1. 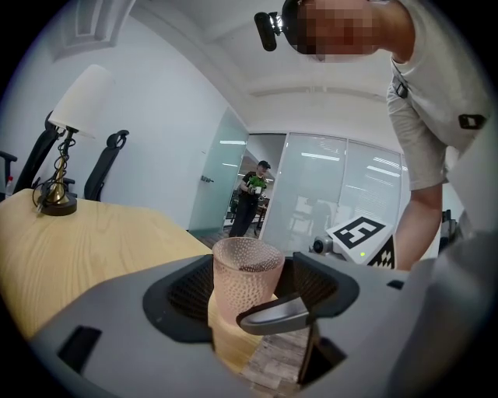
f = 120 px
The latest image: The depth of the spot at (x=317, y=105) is 1.81 meters.
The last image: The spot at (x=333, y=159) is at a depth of 1.64 meters.
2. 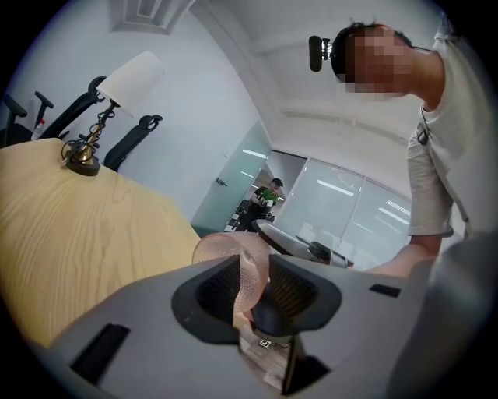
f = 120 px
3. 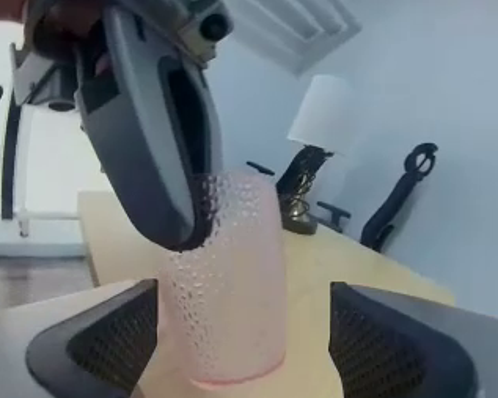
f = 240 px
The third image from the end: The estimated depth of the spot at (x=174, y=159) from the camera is 1.30 meters.
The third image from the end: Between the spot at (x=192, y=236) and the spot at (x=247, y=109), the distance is 3.02 meters.
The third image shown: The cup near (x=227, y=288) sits 0.12 meters from the camera.
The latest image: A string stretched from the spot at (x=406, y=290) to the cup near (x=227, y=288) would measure 0.45 meters.
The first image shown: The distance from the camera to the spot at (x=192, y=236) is 0.35 meters.
